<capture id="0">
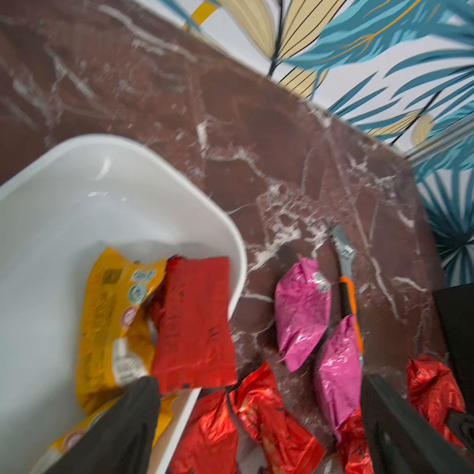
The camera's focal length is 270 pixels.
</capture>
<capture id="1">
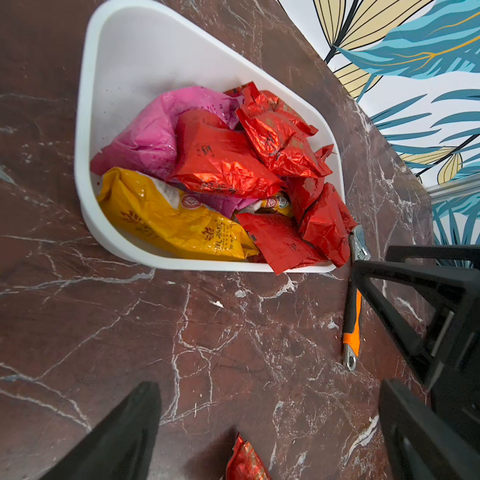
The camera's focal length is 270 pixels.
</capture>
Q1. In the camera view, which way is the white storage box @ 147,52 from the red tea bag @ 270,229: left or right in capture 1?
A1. Left.

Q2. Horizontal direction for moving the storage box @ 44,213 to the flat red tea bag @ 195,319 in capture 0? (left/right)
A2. Right.

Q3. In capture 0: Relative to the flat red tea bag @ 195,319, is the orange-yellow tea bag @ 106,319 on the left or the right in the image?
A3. Left.

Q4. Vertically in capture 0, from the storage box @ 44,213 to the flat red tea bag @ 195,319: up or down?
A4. Down.

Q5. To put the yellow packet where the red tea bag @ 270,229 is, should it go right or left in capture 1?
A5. Right.

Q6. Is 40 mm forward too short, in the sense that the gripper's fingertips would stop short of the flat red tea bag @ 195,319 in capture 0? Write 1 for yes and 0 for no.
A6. 1

